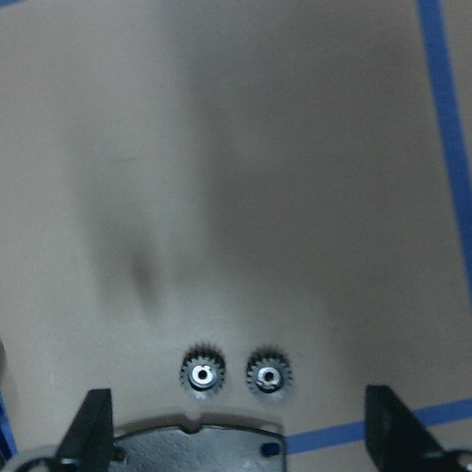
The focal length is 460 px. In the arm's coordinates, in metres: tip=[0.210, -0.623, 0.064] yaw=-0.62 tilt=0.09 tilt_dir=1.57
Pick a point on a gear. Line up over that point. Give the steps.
Gear: pixel (202, 376)
Going straight down, the gripper lands at: (234, 350)
Error right in the image ≈ -0.016 m
Error up in the image ≈ -0.012 m
Image right, in the arm's axes = (cos(yaw), sin(yaw)) = (cos(-0.62), sin(-0.62)) = (0.814, -0.581)
Image up, in the arm's axes = (-sin(yaw), cos(yaw)) = (0.581, 0.814)
Move = error right × image right + error up × image up = -0.016 × (0.814, -0.581) + (-0.012) × (0.581, 0.814) = (-0.020, 0.000) m
Target = tip + move = (0.210, -0.623) + (-0.020, 0.000) = (0.190, -0.623) m
Length of the move = √((-0.020)² + 0.000²) = 0.02000 m
Lined up to begin with (within 0.02 m)? 0.02000 ≥ 0.02, so no
